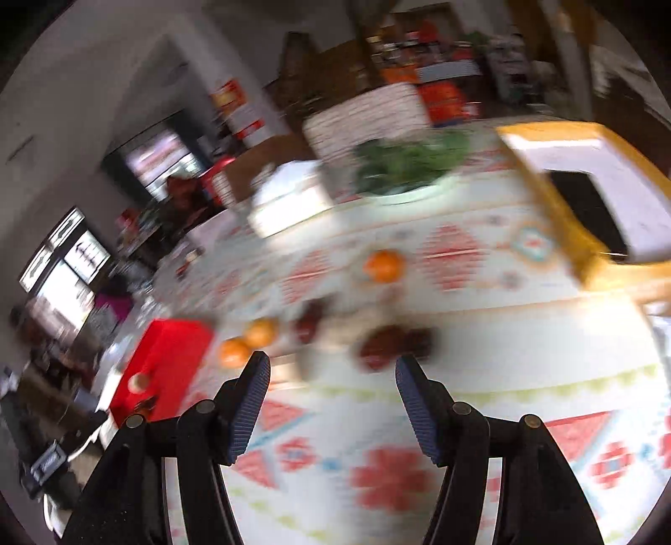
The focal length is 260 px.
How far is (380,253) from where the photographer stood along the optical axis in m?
0.241

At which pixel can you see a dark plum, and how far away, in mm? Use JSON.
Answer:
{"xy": [378, 346], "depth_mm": 181}

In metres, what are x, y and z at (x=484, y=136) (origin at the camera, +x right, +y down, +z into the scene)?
(0.296, -0.298, 0.369)

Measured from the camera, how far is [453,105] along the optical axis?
149.2 cm

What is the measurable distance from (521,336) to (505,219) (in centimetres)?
14.4

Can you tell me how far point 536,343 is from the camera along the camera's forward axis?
0.141 m

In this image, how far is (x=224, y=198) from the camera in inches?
41.13

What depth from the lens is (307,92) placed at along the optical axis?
304.5cm

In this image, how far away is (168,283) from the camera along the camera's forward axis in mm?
669

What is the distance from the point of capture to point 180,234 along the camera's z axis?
318.1cm

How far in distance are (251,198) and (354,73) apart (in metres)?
3.350

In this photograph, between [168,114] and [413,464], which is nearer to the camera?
[413,464]

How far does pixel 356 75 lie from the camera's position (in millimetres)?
2579

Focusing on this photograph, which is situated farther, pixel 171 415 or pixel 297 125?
pixel 297 125

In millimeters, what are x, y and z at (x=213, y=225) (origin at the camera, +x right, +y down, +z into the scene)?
(-411, -222, 811)

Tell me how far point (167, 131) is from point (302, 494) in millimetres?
7406

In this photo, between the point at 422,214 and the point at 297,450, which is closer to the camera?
the point at 297,450

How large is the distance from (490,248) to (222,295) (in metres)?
0.399
